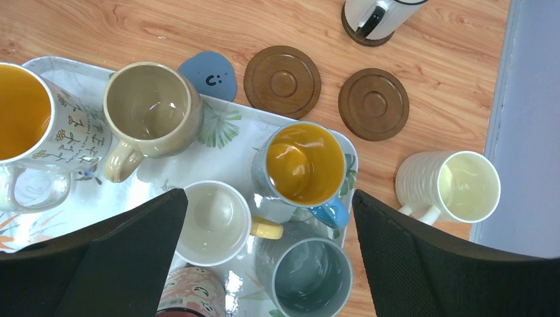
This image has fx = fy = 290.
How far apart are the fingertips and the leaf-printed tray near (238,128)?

~9.8 inches.

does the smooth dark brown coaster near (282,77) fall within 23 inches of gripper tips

Yes.

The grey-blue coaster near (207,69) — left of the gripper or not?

Yes.

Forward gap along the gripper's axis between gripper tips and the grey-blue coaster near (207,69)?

~10.3 inches.

